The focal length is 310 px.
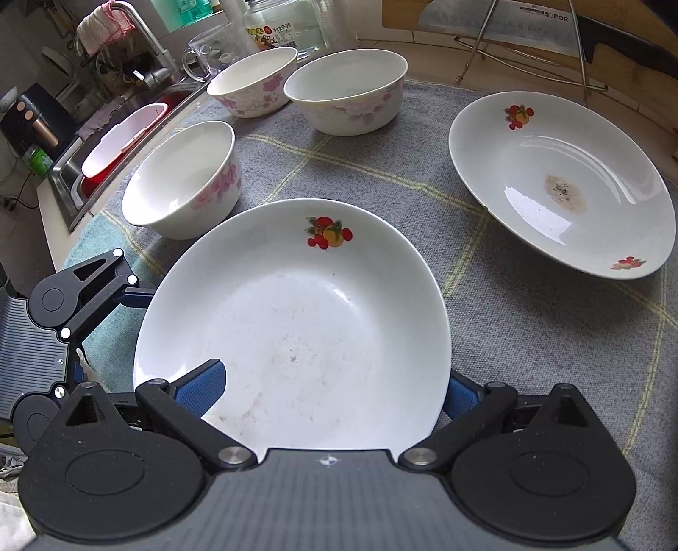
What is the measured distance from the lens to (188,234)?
22.0cm

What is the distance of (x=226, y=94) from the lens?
0.850ft

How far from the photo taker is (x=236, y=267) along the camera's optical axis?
198 millimetres

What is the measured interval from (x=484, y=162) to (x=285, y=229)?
0.476 ft

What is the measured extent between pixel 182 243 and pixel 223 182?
73mm

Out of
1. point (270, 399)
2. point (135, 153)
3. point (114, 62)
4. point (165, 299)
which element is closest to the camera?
point (270, 399)

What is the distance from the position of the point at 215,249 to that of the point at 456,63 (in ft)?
1.124

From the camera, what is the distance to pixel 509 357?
14.1 centimetres

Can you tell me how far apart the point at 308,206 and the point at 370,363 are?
0.096m

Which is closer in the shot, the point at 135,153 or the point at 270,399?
the point at 270,399

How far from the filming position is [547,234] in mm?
158

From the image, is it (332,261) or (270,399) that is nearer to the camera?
(270,399)

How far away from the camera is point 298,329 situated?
0.176m

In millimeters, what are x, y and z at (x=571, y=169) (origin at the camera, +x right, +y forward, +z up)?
(183, 171, 91)

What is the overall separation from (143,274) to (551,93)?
1.462ft

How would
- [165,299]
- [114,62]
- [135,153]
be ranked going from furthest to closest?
[114,62]
[135,153]
[165,299]

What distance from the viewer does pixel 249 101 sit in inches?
10.73

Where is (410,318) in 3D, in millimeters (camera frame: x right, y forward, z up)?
(40, 146, -13)

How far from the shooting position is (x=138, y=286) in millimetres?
189

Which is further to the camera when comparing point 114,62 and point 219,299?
point 114,62

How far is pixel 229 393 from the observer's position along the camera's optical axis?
0.169m

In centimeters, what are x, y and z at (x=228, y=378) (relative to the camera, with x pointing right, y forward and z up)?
(-5.8, 17.4, -5.1)

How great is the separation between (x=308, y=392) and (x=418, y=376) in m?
0.059
